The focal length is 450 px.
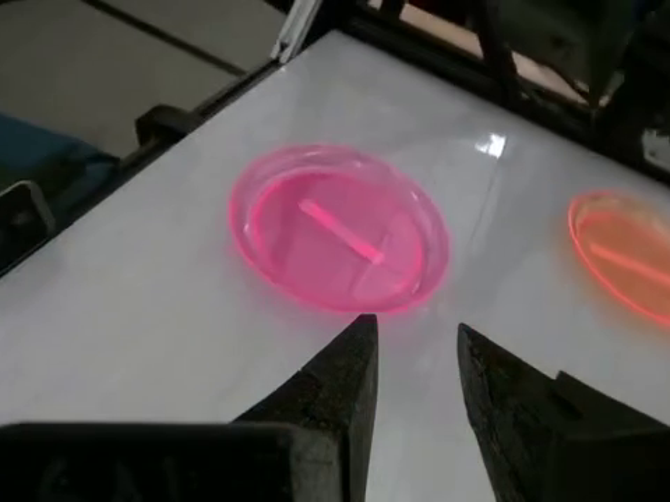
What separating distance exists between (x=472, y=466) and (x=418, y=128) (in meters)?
0.30

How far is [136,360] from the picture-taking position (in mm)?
232

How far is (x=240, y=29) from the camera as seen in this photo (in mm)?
1953

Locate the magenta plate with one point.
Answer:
(337, 250)

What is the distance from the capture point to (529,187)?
0.41 metres

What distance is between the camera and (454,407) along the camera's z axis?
0.827ft

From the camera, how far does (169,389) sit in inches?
8.93

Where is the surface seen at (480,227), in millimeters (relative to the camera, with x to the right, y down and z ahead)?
(118, -19, 357)

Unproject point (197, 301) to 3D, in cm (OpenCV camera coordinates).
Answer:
(-7.7, 2.9, 26.1)

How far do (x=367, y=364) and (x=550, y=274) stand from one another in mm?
309

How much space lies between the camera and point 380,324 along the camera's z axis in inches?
10.96

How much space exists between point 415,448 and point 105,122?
148.9 centimetres

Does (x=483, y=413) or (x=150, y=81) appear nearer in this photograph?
(x=483, y=413)

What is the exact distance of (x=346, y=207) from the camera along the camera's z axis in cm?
33.4

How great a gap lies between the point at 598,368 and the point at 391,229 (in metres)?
0.17

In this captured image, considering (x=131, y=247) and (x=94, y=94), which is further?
(x=94, y=94)

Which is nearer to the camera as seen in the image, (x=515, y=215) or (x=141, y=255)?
(x=141, y=255)

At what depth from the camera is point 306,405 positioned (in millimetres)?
64
